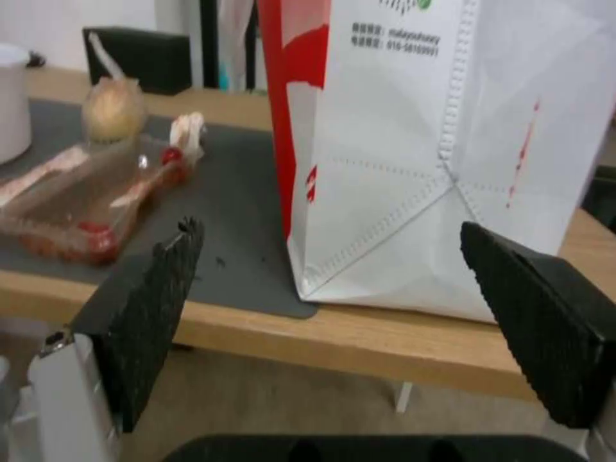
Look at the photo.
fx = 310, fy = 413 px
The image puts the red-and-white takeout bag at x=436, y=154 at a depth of 225 mm.
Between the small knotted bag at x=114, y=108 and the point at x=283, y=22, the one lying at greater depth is the small knotted bag at x=114, y=108.
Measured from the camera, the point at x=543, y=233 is 239 mm away.
